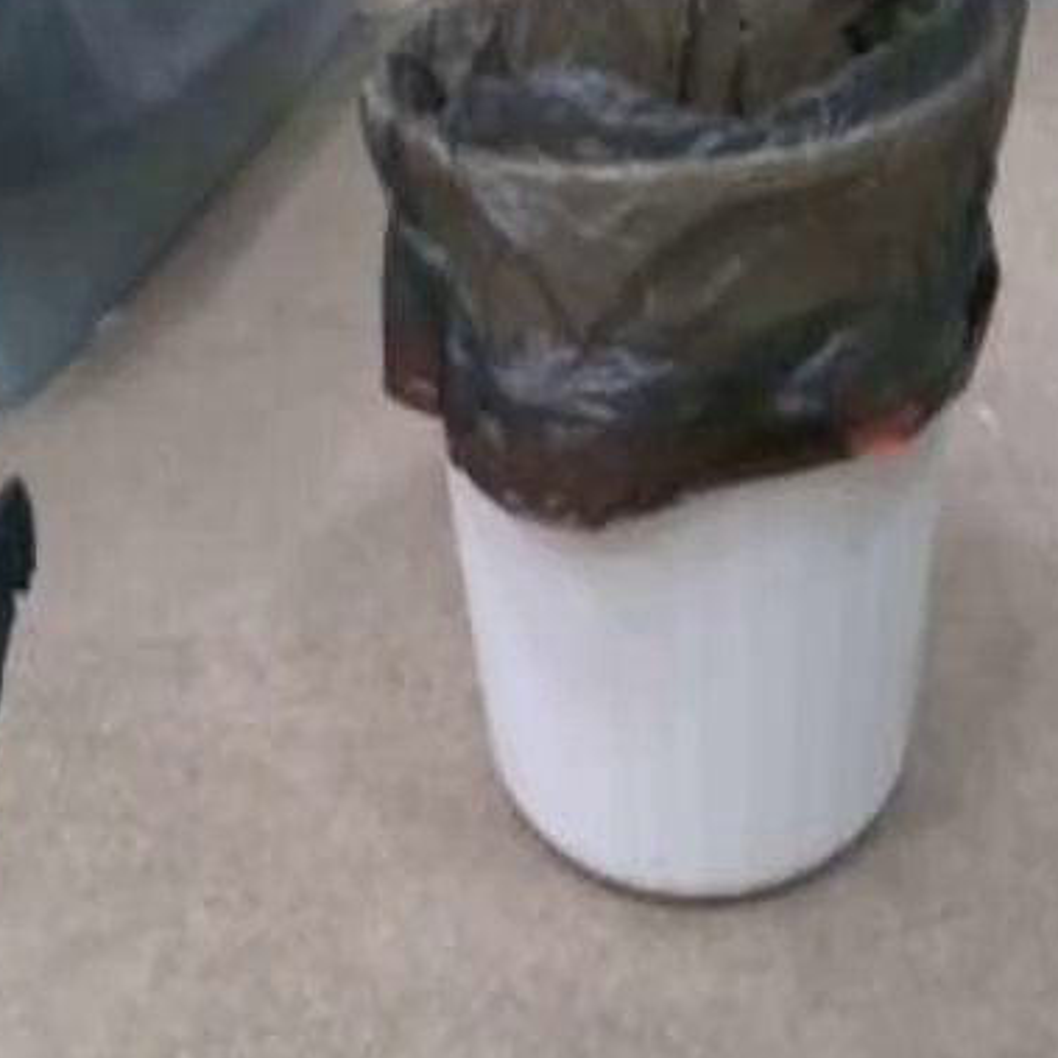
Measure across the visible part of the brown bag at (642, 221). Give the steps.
Actual span ≈ 22.6 cm
Opposite edges: (387, 245), (990, 189)
Span in the image = √((990 - 387)² + (245 - 189)²) = 606 px
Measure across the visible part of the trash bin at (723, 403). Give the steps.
Actual span ≈ 21.9 cm
Opposite edges: (390, 383), (939, 417)
Span in the image = √((939 - 390)² + (417 - 383)²) = 550 px
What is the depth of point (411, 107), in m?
0.555
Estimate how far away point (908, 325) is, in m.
0.477
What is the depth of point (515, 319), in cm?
49.1
